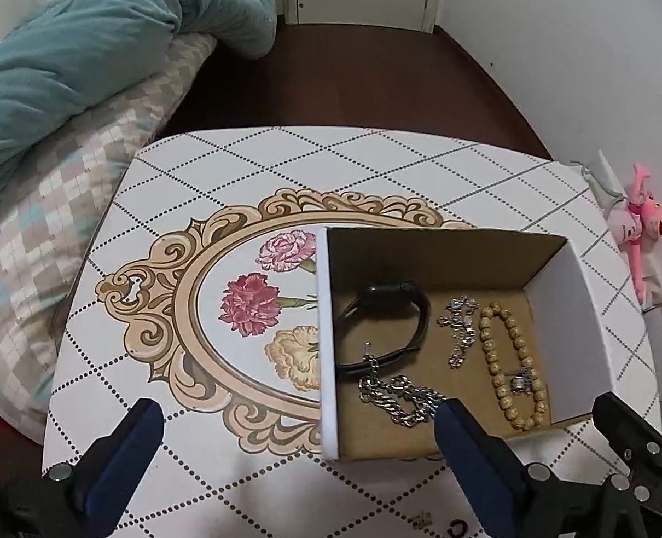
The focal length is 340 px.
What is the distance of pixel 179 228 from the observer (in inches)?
10.43

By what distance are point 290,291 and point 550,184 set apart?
329mm

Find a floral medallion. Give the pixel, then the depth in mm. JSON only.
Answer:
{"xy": [250, 304], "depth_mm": 232}

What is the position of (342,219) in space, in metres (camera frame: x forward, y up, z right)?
(0.276, 0.041, 0.010)

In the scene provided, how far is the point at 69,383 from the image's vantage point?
187 mm

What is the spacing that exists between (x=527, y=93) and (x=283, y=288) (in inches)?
53.50

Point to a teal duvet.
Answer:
[21,112]

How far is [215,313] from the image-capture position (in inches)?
8.91

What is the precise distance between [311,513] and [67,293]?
288 mm

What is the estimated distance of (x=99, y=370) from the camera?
0.196 m

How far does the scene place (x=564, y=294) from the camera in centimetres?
19.7

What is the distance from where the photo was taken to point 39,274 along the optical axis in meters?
0.225

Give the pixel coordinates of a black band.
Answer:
[384, 323]

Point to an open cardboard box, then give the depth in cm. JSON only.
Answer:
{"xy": [328, 347], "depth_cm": 14.5}

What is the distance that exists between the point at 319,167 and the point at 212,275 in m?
0.145

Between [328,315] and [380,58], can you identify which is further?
[380,58]

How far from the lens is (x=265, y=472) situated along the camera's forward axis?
0.173 m

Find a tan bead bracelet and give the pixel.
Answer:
(510,364)

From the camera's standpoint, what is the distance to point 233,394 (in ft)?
0.649

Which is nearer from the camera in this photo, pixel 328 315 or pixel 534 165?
pixel 328 315

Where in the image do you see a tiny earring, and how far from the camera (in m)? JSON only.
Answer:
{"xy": [420, 520], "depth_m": 0.161}

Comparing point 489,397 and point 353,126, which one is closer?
point 489,397

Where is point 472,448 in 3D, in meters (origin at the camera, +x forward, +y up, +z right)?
(0.079, -0.049, 0.042)
